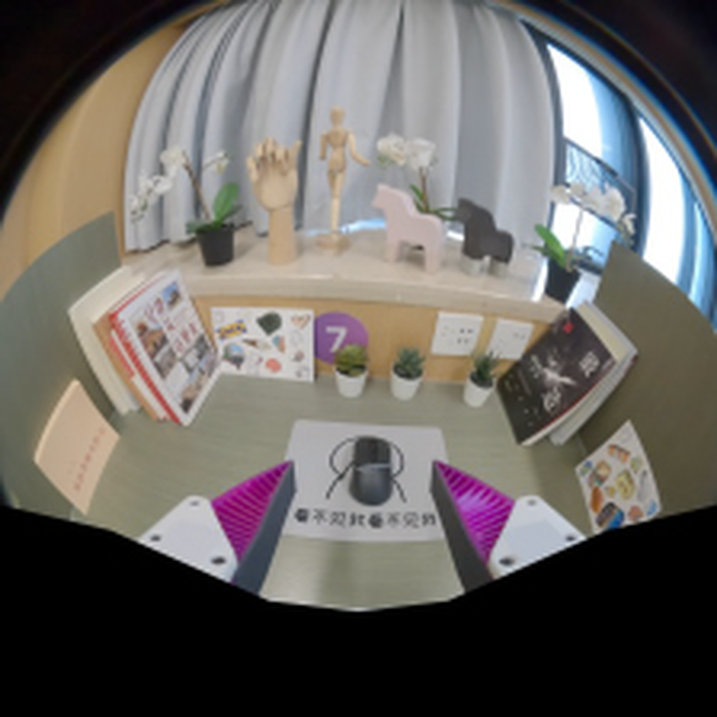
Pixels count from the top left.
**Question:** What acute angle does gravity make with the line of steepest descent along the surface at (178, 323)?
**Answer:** 13°

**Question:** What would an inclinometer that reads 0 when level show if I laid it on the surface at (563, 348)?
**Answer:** 65°

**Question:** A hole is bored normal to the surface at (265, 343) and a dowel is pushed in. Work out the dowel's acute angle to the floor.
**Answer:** 11°

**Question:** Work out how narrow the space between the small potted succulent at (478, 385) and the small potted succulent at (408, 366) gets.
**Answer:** 87mm

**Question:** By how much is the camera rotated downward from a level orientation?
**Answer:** 38°

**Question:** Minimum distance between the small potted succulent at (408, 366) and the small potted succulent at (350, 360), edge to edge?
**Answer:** 45mm

